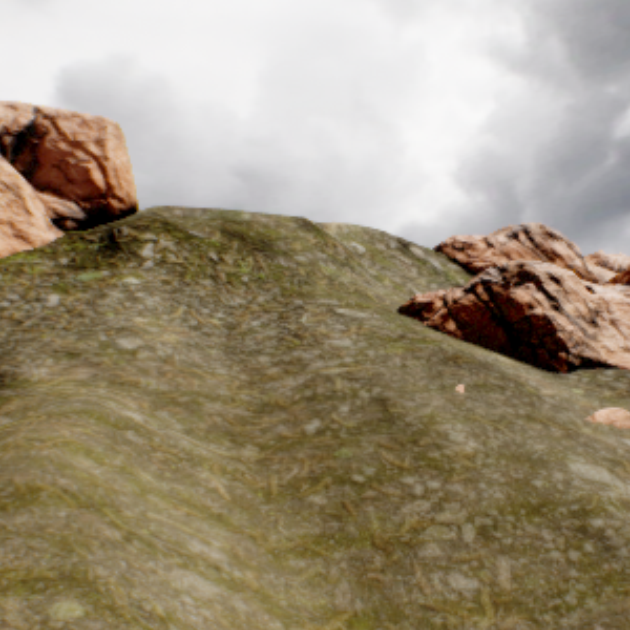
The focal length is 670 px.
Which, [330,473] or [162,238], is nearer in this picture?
[330,473]

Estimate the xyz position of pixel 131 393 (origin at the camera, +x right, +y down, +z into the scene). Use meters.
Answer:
(-6.90, 3.19, 28.42)

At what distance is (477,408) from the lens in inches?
1086

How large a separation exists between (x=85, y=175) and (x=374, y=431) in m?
36.1

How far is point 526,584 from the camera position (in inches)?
685

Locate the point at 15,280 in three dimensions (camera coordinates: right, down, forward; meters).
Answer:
(-16.35, -1.83, 42.44)

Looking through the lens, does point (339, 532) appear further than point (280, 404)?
No

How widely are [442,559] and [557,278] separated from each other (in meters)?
25.7

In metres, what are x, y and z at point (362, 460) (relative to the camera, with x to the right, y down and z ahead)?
(1.83, 5.25, 23.94)

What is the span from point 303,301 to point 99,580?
29.4 metres

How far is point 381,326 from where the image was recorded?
1524 inches

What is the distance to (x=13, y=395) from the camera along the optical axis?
26380 mm

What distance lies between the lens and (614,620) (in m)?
15.8

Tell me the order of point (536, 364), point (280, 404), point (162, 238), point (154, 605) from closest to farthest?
point (154, 605) < point (280, 404) < point (536, 364) < point (162, 238)

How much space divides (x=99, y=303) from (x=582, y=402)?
26.3 meters

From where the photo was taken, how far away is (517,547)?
1878 centimetres

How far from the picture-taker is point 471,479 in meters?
22.1

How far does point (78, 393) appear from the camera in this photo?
1024 inches

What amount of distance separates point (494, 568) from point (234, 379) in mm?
16655

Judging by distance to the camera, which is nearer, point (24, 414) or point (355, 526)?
point (355, 526)

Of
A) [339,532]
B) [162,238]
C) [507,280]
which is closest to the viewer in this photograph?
[339,532]

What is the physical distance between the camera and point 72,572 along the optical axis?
1405cm

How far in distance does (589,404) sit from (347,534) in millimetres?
15375
